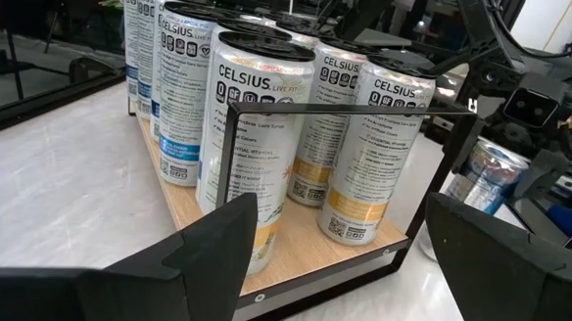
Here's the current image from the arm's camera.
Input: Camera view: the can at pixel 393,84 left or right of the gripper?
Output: Right.
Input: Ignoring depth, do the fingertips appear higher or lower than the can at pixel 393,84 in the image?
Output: Lower.
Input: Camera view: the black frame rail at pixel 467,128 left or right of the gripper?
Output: Right.
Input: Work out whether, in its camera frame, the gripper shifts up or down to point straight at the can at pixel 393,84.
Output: Up.
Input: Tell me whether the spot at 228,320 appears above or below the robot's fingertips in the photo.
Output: Below.
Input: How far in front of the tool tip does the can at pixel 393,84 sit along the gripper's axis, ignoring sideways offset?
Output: 12.0 centimeters.
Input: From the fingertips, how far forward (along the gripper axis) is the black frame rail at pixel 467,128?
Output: 14.6 centimeters.
